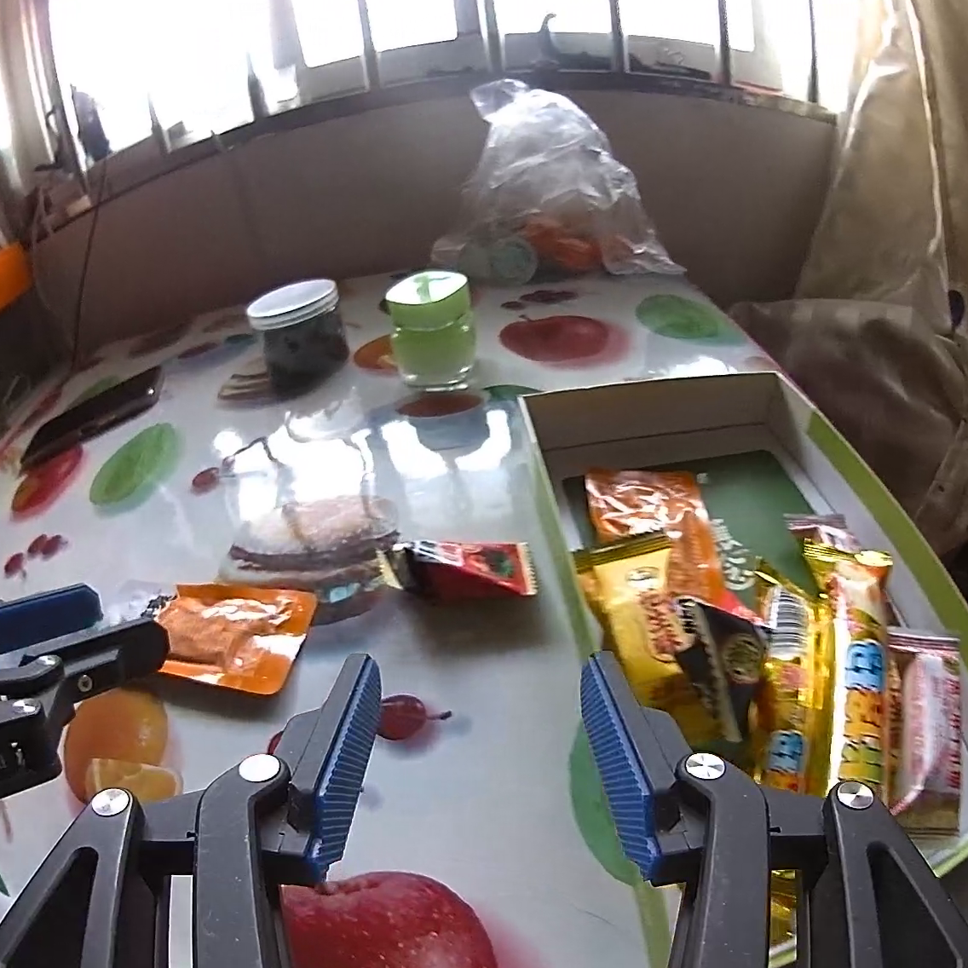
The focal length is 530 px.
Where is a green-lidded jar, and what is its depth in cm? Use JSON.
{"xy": [428, 305], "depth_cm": 29.6}
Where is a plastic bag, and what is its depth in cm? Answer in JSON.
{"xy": [551, 205], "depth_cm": 39.5}
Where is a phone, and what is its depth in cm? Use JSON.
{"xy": [129, 397], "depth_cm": 38.9}
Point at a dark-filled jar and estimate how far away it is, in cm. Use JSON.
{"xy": [300, 328], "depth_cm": 34.2}
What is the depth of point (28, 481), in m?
0.34
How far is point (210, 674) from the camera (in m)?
0.19
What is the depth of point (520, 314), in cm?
40.8
